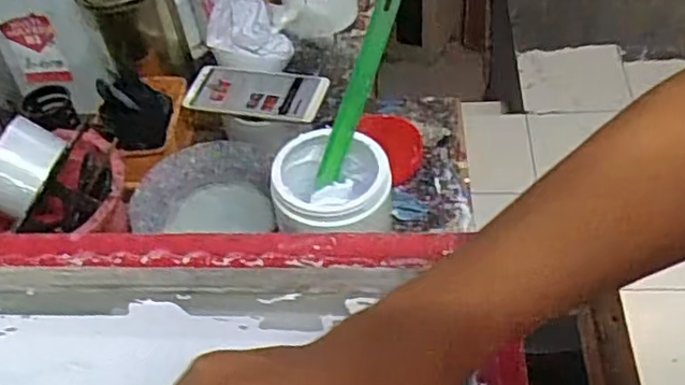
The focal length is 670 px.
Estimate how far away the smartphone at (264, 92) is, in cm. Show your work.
Edge pixels: (189, 88), (323, 101)
True size across the line of sight ≈ 15.4 cm
Size in the image = √((323 - 189)² + (101 - 88)²) = 135 px
Distance = focal length · true size / size in the image = 670 · 15.4 / 135 = 76.4 cm
